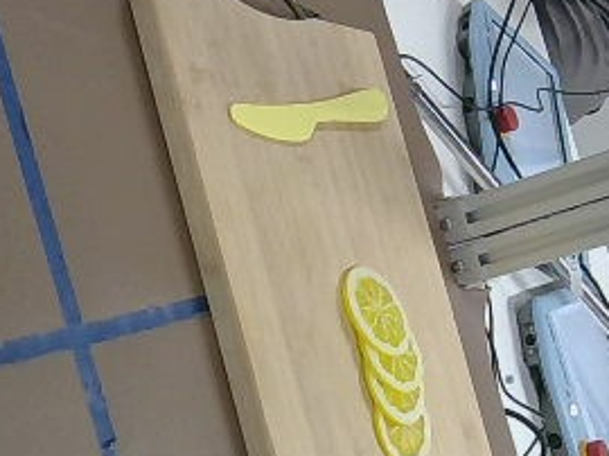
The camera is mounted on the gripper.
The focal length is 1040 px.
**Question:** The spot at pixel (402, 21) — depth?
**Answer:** Approximately 1.079 m

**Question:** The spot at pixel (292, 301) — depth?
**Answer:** Approximately 0.567 m

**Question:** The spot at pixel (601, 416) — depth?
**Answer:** Approximately 1.143 m

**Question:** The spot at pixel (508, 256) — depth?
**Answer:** Approximately 0.739 m

